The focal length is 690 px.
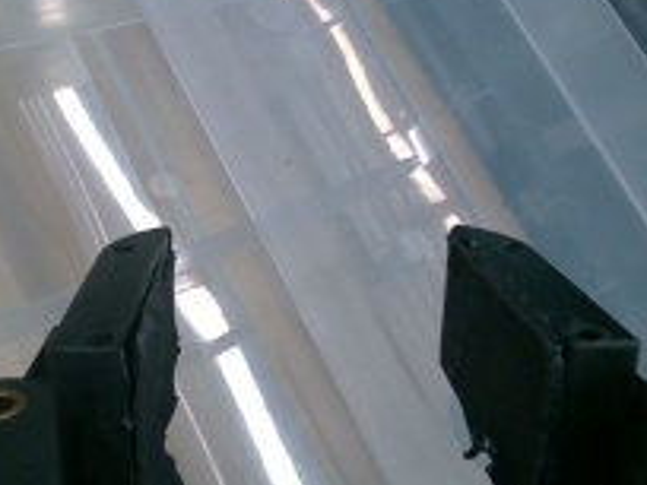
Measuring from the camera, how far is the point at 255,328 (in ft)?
1.046

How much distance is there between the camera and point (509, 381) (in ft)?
0.278

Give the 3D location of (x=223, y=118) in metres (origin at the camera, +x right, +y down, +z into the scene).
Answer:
(-0.052, -0.064, 0.354)

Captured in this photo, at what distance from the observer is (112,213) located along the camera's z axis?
0.310 metres

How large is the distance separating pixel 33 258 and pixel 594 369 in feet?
0.864

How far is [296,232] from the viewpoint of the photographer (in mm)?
347

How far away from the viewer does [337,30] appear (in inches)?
16.01

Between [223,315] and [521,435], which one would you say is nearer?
[521,435]

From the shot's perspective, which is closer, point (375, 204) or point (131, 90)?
point (131, 90)

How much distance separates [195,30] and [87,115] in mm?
83

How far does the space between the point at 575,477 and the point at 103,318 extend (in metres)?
0.055

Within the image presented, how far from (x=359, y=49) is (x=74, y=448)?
36.6 centimetres

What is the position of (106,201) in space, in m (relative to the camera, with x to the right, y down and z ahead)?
(-0.101, -0.019, 0.311)

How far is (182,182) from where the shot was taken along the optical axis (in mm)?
331

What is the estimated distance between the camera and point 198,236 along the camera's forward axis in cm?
32.4

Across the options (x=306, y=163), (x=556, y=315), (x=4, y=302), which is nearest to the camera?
(x=556, y=315)

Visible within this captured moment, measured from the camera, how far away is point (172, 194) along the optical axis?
1.069 feet

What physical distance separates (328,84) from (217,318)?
154mm

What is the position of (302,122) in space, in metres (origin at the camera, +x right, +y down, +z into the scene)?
(-0.012, -0.065, 0.373)

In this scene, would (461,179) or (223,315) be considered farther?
(461,179)

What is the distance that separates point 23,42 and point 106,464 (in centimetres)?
30.5

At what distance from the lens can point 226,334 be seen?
1.025 ft

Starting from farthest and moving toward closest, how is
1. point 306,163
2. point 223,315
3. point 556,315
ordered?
point 306,163 → point 223,315 → point 556,315
